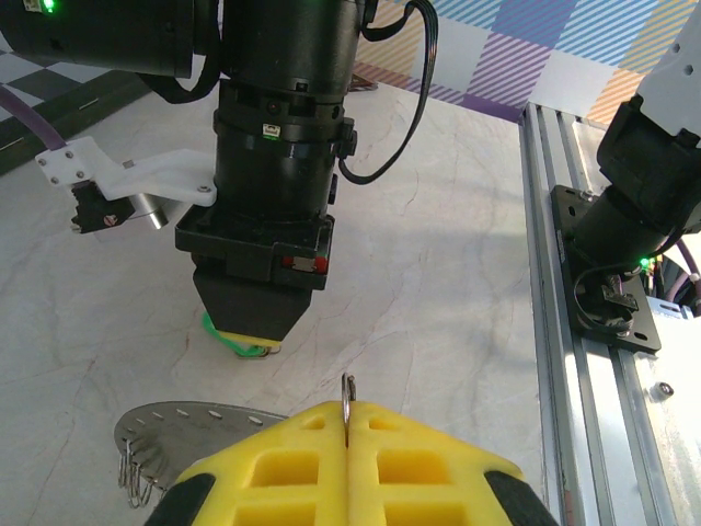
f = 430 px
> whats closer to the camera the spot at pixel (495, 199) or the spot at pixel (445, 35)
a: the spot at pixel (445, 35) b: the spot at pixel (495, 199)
b
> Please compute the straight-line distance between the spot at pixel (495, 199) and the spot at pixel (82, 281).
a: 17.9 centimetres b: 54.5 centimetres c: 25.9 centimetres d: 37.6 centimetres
d
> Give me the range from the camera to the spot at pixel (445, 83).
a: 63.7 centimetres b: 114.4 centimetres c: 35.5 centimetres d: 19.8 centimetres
a
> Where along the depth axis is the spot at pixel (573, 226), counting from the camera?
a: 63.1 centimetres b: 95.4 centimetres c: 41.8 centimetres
c
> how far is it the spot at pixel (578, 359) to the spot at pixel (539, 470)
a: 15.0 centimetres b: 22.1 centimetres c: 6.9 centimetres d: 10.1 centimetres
d
